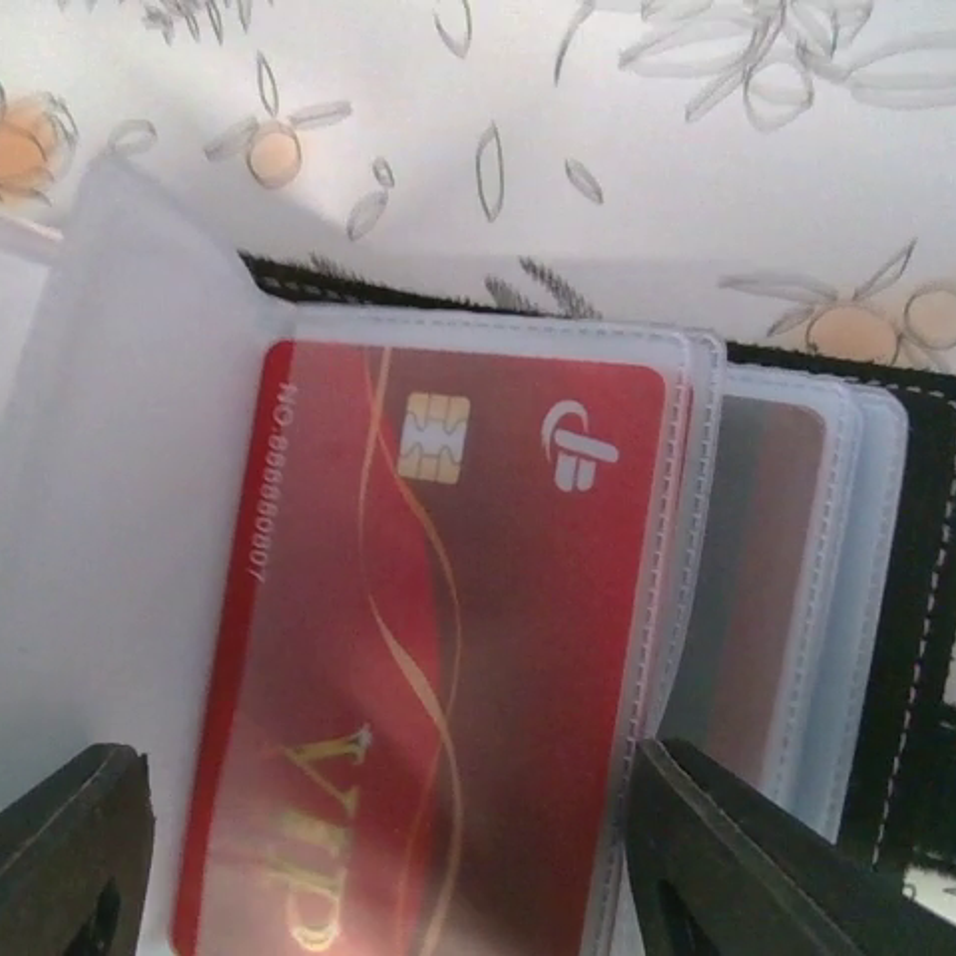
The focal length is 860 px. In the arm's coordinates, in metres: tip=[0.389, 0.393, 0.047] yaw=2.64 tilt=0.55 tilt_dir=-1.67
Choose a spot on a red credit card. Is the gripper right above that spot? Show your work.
Red credit card: at (437, 556)
Spot straight below the gripper: (413, 771)
Error right in the image ~ 0.004 m
Error up in the image ~ 0.026 m
Image right, in the arm's axes = (cos(yaw), sin(yaw)) = (cos(2.64), sin(2.64)) = (-0.877, 0.481)
Image up, in the arm's axes = (-sin(yaw), cos(yaw)) = (-0.481, -0.877)
Move = error right * image right + error up * image up = 0.004 * (-0.877, 0.481) + 0.026 * (-0.481, -0.877) = (-0.016, -0.021) m
Target = tip + move = (0.389, 0.393) + (-0.016, -0.021) = (0.373, 0.372) m
Length of the move = sqrt((-0.016)**2 + (-0.021)**2) = 0.026 m
Lined up (within 0.02 m)? 0.026 >= 0.02, so no
